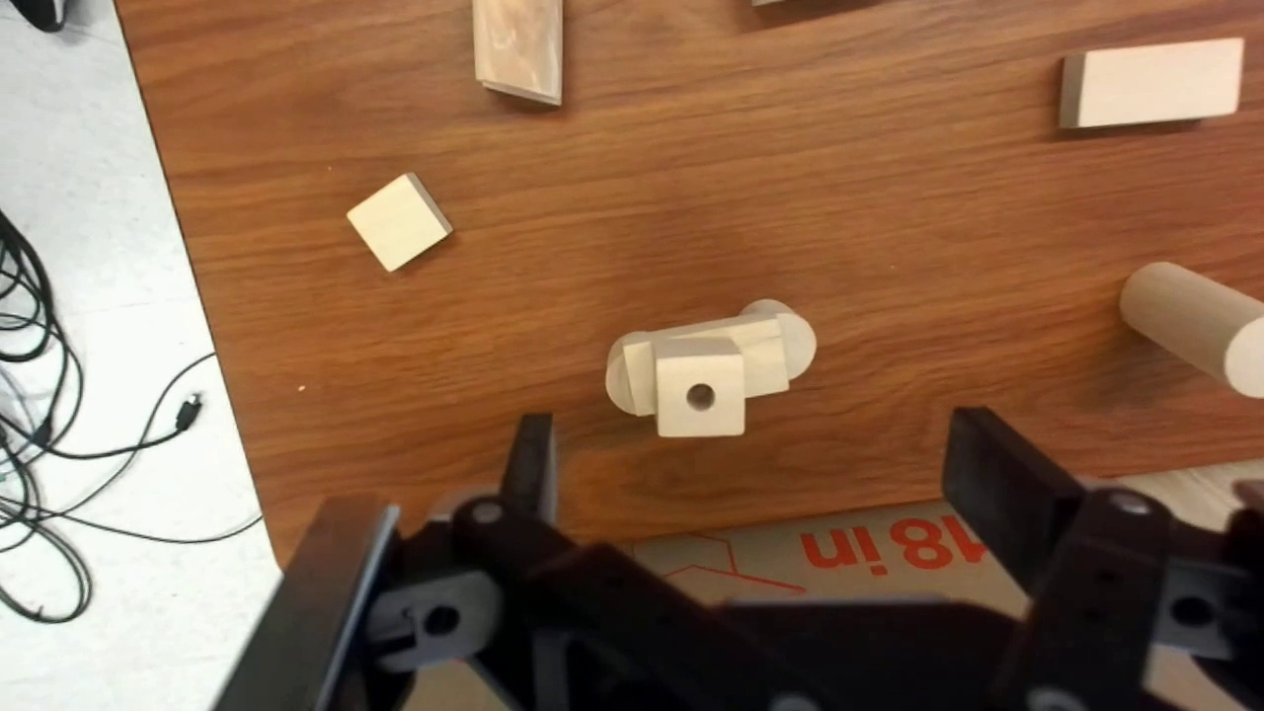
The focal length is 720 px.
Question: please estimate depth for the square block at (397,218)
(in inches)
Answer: The camera is 11.6 inches from the square block at (397,218).

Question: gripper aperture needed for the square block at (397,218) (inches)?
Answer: 1.3 inches wide.

